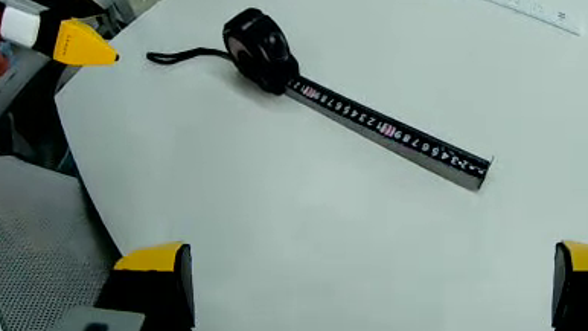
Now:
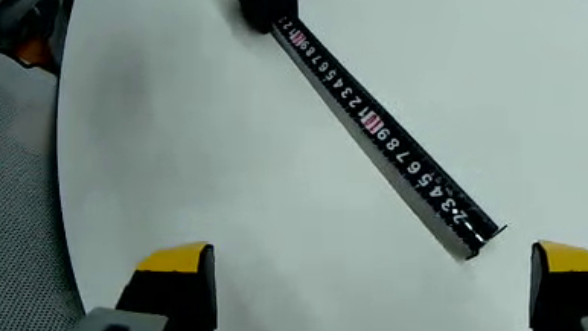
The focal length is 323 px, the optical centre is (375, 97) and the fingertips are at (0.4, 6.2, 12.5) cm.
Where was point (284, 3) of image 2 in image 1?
[289, 69]
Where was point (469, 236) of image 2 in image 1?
[475, 172]
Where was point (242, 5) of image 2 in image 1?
[255, 77]
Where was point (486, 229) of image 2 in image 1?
[484, 165]
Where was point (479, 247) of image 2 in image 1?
[483, 177]
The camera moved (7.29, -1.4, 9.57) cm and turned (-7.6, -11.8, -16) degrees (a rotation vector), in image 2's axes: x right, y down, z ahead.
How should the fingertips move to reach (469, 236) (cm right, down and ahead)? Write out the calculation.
In image 1: (475, 172)
Lens distortion: large, but it has little effect on this depth
Corrected for the turn = (475, 172) rotated by (7.6, 11.8, 16) degrees = (528, 168)
Disparity in y = 168 - 236 = -68 px
Pixels from centre = 168 - 97 = 71 px
Depth = (focal length * move down - pixels from centre * move ahead) / disparity = (323 * (-1.4) - 71 * 9.57) / (-68) = (-452.2 - 679.47) / (-68) = -1131.67 / (-68) = 16.6 cm
Right of the camera: about 5.3 cm
Down from the camera: about 7.9 cm
Offset = (right, down, depth) - fingertips = (5.3, 7.9, 16.6) - (0.4, 6.2, 12.5) = (4.9, 1.7, 4.1) cm
Is that point where the fingertips would close? no
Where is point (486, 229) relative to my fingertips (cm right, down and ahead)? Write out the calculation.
In image 1: (484, 165)
Lens distortion: too large to triangulate
Estimated depth: about 15.9 cm
Right of the camera: about 6.1 cm
Down from the camera: about 7.2 cm
Offset = (right, down, depth) - fingertips = (6.1, 7.2, 15.9) - (0.4, 6.2, 12.5) = (5.7, 1.0, 3.4) cm
Is that point where the fingertips would close? no
